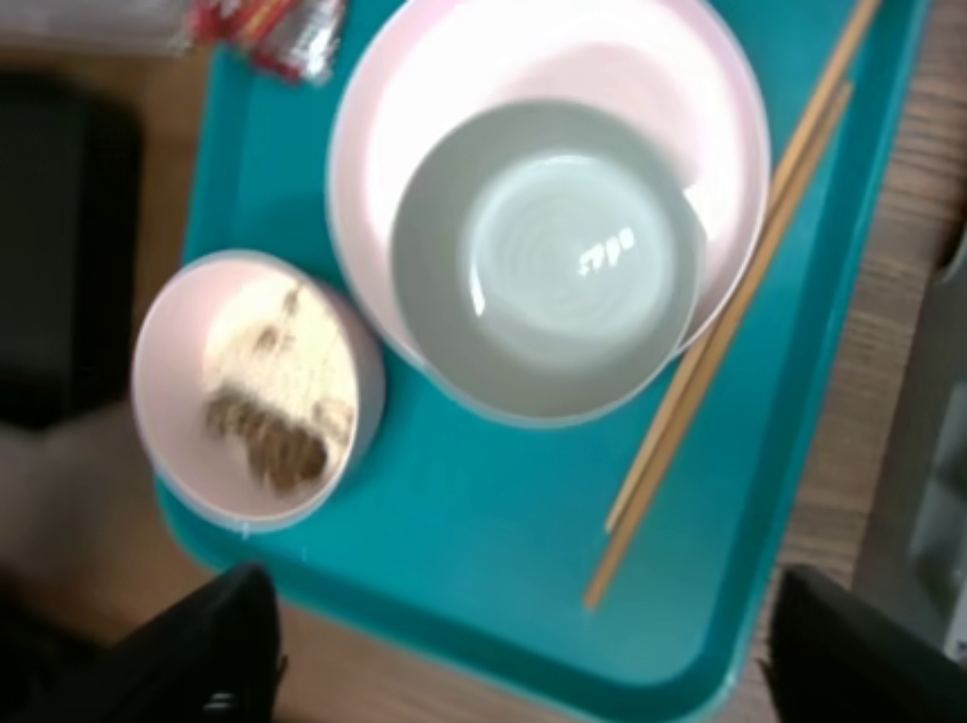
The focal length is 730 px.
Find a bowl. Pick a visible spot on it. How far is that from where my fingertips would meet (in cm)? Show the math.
Where the fingertips would meet: pixel (519, 603), depth ≈ 9.5 cm
Bowl: pixel (544, 233), depth ≈ 31.5 cm
Forward = object depth − fingertip depth = 31.5 − 9.5 = 22.0 cm
Right of the fingertips ≈ 1.0 cm
Down from the fingertips ≈ -7.9 cm
Total distance = √(forward² + right² + down²) = √(22.0² + 1.0² + (-7.9)²) = 23.4 cm
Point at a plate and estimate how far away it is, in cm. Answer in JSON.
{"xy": [560, 21], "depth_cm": 30.0}
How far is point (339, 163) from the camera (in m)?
0.326
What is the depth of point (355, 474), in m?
0.359
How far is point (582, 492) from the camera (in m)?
0.324
